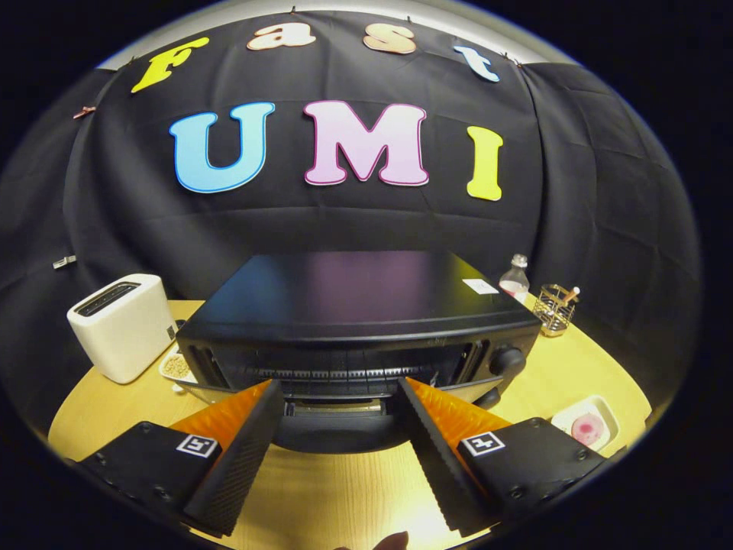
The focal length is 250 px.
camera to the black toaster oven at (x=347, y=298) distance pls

It's about 9.4 inches away.

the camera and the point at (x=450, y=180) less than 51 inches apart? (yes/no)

Yes.

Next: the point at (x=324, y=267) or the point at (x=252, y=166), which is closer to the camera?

Should be the point at (x=324, y=267).

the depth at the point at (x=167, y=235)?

22.8 inches, roughly.

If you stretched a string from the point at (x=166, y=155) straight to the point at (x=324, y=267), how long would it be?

Looks like 27.0 inches.

